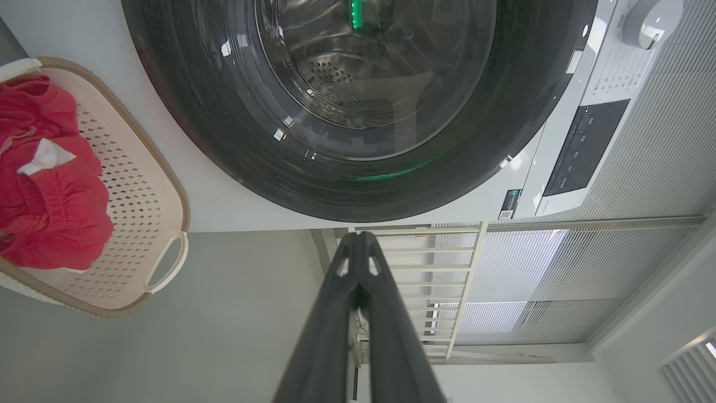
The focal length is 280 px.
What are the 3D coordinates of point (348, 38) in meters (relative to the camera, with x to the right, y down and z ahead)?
(-0.010, -0.184, 0.320)

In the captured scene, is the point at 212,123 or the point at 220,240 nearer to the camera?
the point at 212,123

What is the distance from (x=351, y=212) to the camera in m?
0.403

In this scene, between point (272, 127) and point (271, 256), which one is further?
point (271, 256)

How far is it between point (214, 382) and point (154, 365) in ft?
0.798

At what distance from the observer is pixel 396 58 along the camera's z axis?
0.317 meters

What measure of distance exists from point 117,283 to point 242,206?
0.627 feet

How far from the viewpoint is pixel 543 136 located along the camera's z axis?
357 millimetres

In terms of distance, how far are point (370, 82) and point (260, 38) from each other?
0.143m

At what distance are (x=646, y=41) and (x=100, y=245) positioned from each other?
0.682m

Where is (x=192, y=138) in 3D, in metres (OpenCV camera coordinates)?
(-0.204, -0.070, 0.336)

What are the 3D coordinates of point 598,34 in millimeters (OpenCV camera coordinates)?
(260, -173, 282)

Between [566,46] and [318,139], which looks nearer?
[566,46]

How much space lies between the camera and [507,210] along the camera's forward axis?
1.442 ft

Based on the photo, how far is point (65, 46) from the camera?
30.8cm

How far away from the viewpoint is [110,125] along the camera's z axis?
0.349m

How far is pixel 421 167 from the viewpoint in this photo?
14.40 inches

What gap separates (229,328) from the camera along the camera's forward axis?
77.5 cm

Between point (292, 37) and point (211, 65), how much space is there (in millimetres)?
102

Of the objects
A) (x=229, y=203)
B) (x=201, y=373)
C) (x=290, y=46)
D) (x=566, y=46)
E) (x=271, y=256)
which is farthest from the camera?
(x=271, y=256)

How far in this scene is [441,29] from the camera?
11.33 inches

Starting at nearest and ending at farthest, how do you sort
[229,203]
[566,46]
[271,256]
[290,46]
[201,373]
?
1. [566,46]
2. [290,46]
3. [229,203]
4. [201,373]
5. [271,256]

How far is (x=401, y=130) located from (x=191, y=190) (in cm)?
34.7
